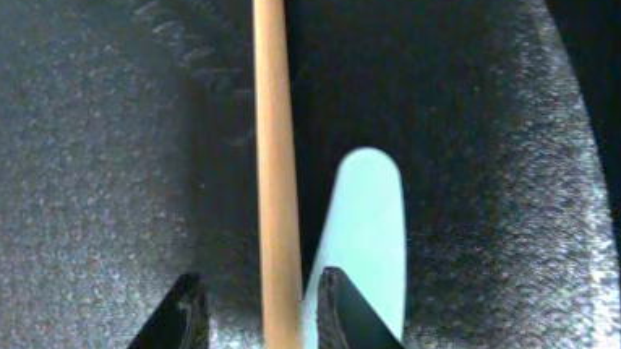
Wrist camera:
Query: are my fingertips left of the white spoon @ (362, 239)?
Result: yes
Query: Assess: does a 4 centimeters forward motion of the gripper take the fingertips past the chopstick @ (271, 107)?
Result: yes
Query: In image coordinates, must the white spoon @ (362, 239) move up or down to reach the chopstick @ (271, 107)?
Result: up
